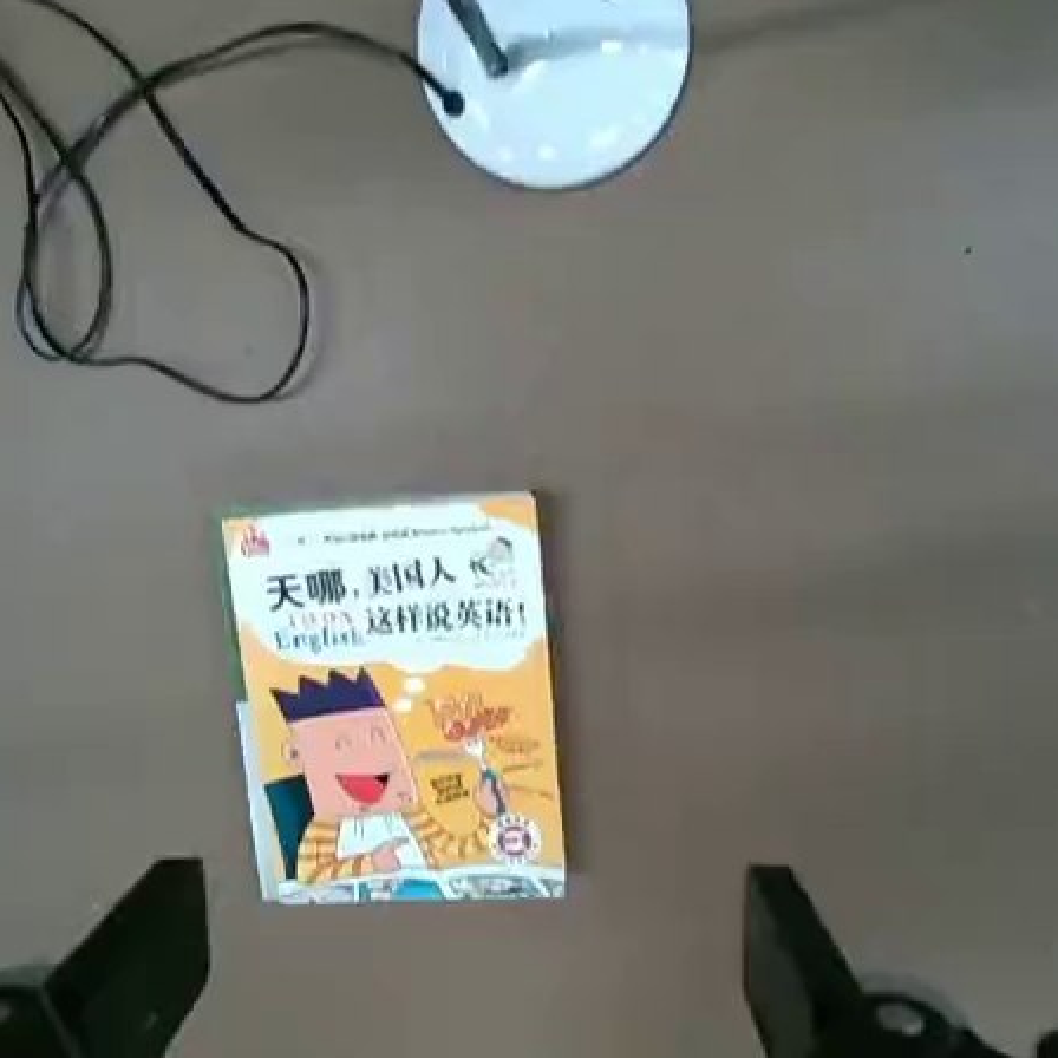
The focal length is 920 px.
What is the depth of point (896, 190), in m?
0.483
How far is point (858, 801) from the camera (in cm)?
54.7
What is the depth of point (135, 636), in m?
0.562
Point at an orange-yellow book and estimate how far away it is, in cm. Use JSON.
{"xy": [395, 719], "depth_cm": 53.2}
